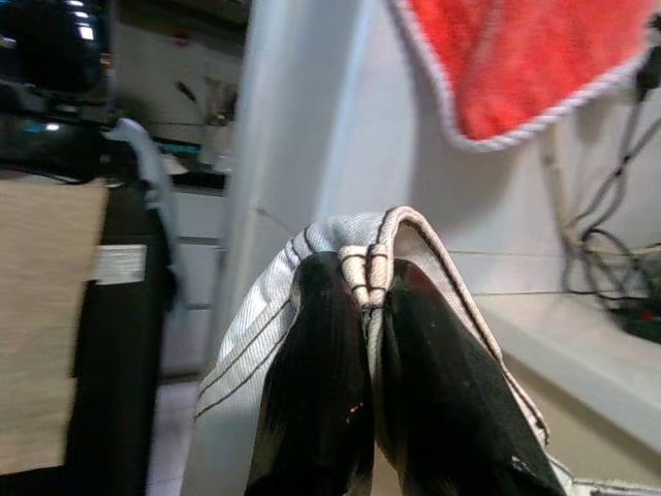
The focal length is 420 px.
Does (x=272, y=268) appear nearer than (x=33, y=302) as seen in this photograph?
Yes

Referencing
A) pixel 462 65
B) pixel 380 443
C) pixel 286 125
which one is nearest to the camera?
pixel 380 443

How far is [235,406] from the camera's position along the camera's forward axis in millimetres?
104

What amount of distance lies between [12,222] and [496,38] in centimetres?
45.0

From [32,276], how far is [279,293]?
0.430 metres

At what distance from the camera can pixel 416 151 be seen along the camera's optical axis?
35.0cm

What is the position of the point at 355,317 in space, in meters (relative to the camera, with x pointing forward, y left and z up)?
(0.071, -0.004, -0.013)

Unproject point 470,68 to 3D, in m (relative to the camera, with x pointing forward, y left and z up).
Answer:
(0.268, -0.090, 0.111)

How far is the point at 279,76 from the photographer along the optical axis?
389 millimetres

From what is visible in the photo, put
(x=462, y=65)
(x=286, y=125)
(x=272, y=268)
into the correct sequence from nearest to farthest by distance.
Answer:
(x=272, y=268)
(x=462, y=65)
(x=286, y=125)

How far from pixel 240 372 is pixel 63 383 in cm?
47.1

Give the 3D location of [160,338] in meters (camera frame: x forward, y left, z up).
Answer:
(0.546, 0.223, -0.126)

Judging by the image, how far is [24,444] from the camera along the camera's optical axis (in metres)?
0.460

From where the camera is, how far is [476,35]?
0.862ft

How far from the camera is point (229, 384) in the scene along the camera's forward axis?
4.22 inches

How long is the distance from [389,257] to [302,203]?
260 millimetres

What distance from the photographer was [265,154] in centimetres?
40.9

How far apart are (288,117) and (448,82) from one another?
150 mm

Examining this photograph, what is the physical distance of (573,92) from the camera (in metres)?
0.259

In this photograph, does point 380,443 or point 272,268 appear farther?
point 272,268

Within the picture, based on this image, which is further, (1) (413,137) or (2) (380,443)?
(1) (413,137)

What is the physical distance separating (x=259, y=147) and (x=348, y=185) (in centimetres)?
13.1

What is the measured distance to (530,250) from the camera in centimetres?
49.5
